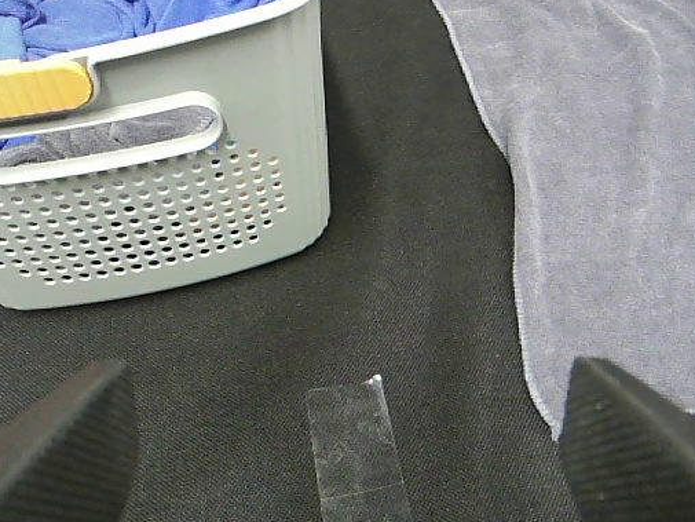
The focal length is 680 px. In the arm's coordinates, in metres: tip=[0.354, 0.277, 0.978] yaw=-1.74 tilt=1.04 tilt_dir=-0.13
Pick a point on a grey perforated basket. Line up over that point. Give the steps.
Grey perforated basket: pixel (230, 197)
Spot straight below the gripper: below the image
Offset right in the image ≈ -0.075 m
Offset up in the image ≈ 0.205 m
Image right, in the arm's axes = (cos(yaw), sin(yaw)) = (cos(-1.74), sin(-1.74)) = (-0.168, -0.986)
Image up, in the arm's axes = (-sin(yaw), cos(yaw)) = (0.986, -0.168)
Move = offset right × image right + offset up × image up = -0.075 × (-0.168, -0.986) + 0.205 × (0.986, -0.168) = (0.215, 0.040) m
Target = tip + move = (0.354, 0.277) + (0.215, 0.040) = (0.569, 0.317) m
Distance to move = √(0.215² + 0.040²) = 0.219 m
Lined up before the move (within 0.02 m)? 0.219 ≥ 0.02, so no
